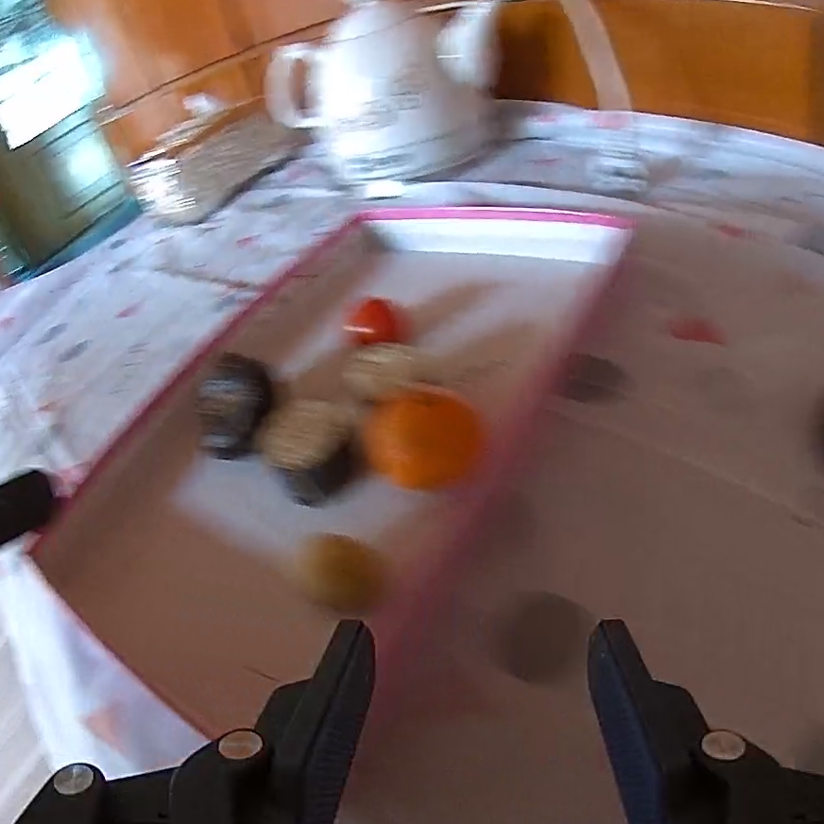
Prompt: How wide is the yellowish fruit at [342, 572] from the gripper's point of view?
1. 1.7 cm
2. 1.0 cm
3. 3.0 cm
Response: 3

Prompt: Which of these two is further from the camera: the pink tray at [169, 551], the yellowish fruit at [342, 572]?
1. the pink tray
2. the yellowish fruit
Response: 1

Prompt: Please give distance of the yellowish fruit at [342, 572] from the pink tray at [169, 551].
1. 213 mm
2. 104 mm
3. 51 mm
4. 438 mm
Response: 2

